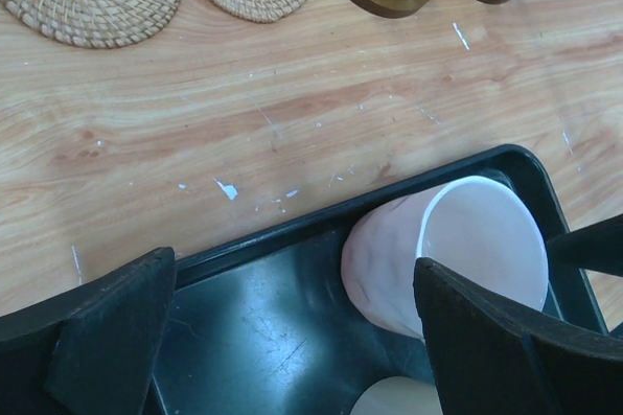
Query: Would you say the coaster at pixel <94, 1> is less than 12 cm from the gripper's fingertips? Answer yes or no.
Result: No
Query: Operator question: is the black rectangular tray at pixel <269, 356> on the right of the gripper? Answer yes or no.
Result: No
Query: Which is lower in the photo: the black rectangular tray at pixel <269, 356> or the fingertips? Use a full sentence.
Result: In the photo, the black rectangular tray at pixel <269, 356> appears lower than the fingertips.
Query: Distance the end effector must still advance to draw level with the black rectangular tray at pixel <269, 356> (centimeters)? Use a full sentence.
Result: Projected onto the approach axis, the distance from the fingertips to the black rectangular tray at pixel <269, 356> comes to 0.8 cm.
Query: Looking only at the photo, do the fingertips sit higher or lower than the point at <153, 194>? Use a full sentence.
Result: In the photo, the fingertips appear lower than the point at <153, 194>.
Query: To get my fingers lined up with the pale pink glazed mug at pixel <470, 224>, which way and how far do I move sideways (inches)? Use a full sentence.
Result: The left/right displacement of the pale pink glazed mug at pixel <470, 224> relative to the tool tip is 4.2 in right.
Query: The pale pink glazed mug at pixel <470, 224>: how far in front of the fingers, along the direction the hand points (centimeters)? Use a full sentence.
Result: Along the gripper's pointing direction, the pale pink glazed mug at pixel <470, 224> lies ahead of the fingertips by 7.4 cm.
